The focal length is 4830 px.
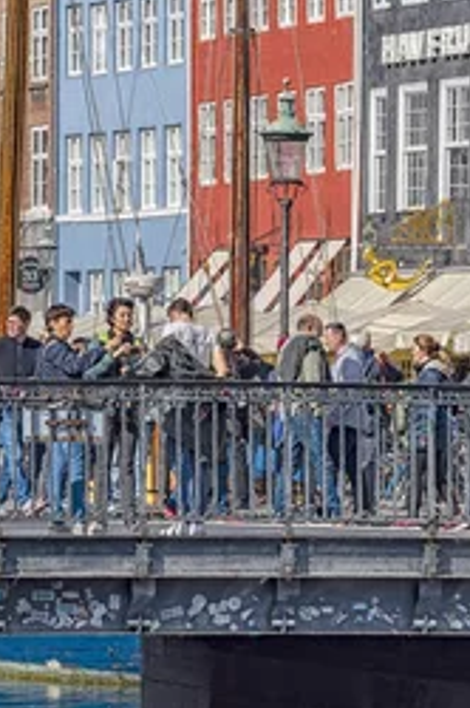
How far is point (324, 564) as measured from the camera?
107 ft

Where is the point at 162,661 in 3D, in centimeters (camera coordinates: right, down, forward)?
(-68, 290, 4575)

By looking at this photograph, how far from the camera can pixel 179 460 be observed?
32.6 metres

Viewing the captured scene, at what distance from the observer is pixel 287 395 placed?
33192 mm

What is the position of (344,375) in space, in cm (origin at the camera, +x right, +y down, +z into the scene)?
(87, 17, 3876)

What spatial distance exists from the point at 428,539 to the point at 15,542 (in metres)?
2.92

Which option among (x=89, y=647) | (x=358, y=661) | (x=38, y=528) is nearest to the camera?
(x=38, y=528)

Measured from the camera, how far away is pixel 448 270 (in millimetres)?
78723

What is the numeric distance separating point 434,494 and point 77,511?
8.01ft

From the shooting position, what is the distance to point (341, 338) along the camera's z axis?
37435 mm

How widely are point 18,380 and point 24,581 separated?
1346mm

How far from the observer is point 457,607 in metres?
33.3

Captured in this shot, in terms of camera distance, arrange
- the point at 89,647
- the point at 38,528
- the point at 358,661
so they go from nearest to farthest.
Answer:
the point at 38,528 → the point at 358,661 → the point at 89,647

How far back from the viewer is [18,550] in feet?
105

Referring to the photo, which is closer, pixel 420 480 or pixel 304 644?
pixel 420 480

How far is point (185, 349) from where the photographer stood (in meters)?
36.6

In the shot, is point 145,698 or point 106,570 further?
point 145,698

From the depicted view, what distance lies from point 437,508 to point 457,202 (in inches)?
1833

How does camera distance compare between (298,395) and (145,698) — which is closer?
(298,395)

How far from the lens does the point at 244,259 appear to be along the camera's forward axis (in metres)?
61.4

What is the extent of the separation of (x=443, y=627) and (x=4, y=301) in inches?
739

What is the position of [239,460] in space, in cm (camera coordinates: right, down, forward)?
(3, 73, 3346)

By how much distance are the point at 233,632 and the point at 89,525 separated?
1362mm
